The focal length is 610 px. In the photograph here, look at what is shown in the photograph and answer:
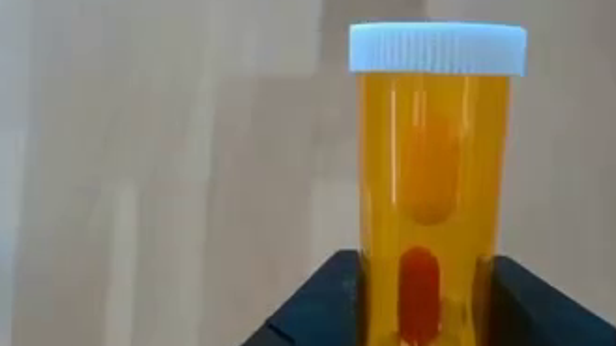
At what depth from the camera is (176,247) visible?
29.3 cm

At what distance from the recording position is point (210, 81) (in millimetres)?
297

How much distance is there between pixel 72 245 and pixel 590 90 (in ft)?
0.832

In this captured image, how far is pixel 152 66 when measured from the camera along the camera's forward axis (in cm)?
30.4

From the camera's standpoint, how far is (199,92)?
29.8 centimetres

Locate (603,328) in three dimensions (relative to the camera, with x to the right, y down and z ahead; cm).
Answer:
(3.7, 1.9, 7.2)

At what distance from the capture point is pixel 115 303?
0.298 m

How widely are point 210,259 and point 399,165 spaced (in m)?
0.208

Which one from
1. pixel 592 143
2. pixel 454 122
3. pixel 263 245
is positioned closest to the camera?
pixel 454 122

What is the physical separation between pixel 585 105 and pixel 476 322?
0.195m

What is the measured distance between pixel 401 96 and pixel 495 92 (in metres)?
0.015

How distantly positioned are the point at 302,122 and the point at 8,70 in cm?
15.3

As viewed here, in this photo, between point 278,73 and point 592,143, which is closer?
point 592,143

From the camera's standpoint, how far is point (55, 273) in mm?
306

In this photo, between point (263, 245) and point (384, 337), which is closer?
point (384, 337)

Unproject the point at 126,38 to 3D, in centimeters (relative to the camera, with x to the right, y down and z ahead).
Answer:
(-8.7, -6.6, 30.8)

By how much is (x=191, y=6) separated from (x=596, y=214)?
0.212 meters

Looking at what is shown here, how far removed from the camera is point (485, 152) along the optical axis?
9.4 centimetres

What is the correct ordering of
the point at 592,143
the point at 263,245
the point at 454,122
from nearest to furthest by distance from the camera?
the point at 454,122, the point at 592,143, the point at 263,245

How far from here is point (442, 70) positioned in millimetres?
90

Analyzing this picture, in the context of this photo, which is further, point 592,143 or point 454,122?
point 592,143

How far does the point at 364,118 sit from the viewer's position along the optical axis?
3.90 inches

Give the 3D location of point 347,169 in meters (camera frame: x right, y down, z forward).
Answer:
(0.019, -0.002, 0.279)
